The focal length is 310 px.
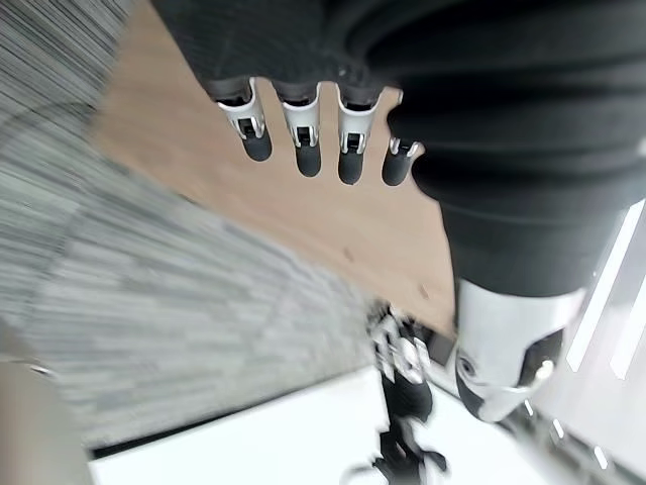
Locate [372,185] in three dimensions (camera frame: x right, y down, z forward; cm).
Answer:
(4.9, -8.5, 35.7)

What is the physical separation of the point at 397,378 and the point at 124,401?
955 millimetres

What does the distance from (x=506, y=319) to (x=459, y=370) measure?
7.0 cm

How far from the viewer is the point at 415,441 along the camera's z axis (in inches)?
15.90

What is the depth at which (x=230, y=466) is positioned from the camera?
1.228 m

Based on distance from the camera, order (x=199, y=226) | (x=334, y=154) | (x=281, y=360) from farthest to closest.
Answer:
(x=281, y=360)
(x=199, y=226)
(x=334, y=154)

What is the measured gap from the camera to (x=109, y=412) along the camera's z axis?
3.106 ft

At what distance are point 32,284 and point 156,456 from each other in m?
0.781

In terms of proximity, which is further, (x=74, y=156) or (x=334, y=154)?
(x=74, y=156)

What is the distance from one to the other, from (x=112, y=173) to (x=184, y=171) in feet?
1.065

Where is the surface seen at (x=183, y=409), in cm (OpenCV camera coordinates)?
(-56.8, 57.8, 122.7)

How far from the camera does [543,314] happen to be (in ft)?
0.264

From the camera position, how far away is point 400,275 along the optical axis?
0.341 meters

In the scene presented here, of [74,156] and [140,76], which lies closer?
[140,76]

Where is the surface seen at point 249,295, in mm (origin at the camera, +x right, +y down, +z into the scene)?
(-325, 142, 1277)

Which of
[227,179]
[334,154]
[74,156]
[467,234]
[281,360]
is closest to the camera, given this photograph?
[467,234]

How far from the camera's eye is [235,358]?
1378 millimetres

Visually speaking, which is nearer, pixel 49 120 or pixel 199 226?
pixel 49 120

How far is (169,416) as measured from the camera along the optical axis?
3.856ft

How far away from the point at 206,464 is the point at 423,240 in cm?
128.2

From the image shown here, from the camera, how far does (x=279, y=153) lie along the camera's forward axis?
41.0 cm

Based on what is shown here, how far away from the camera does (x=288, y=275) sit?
4.765ft
